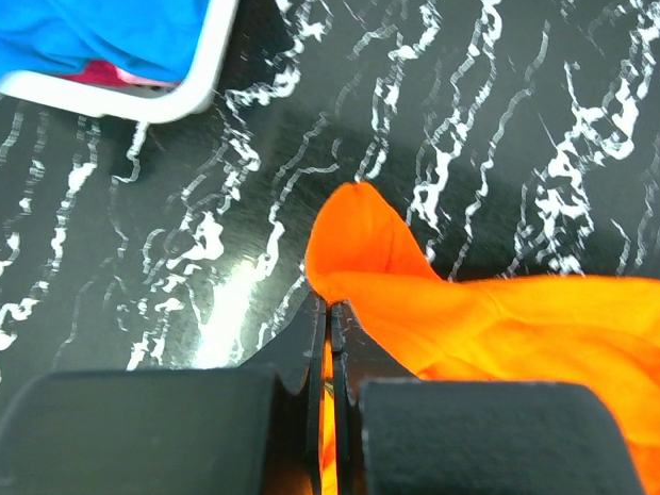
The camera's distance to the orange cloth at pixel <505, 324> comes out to 0.312 meters.
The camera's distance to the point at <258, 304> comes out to 0.349 meters.
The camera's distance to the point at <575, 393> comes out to 0.033 meters.
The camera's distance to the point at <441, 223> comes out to 0.346 meters.
